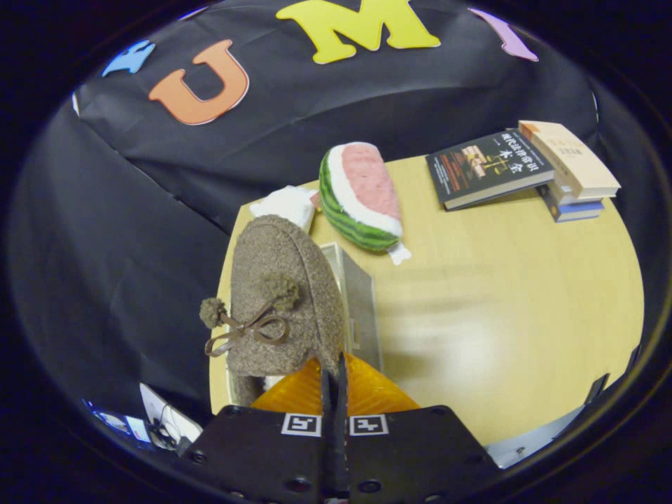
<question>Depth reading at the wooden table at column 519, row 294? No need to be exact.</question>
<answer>around 12 inches</answer>
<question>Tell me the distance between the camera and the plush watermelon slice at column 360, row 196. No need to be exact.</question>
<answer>around 15 inches</answer>
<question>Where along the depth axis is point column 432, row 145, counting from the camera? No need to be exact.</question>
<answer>around 24 inches</answer>
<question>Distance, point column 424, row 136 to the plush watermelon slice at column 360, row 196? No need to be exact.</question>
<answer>around 17 inches</answer>
